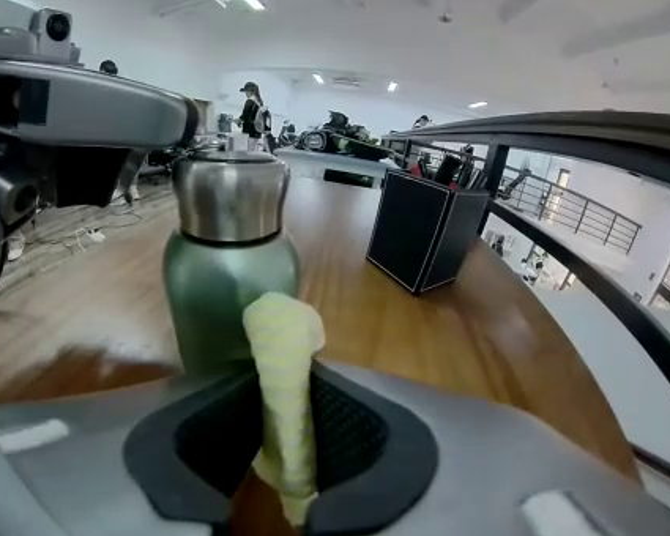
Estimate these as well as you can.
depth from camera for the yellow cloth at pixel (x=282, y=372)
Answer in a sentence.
The yellow cloth at pixel (x=282, y=372) sits about 84 mm away.
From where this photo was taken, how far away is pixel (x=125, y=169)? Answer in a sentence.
The camera is 102 mm from pixel (x=125, y=169).
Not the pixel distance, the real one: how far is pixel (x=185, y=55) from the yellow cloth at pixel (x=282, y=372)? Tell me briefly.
Roughly 5192 mm in a straight line.
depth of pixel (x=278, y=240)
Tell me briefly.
Estimated at 105 mm.
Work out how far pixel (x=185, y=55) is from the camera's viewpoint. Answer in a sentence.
It's 2693 mm away.
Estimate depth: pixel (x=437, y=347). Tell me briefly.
Close to 207 mm.
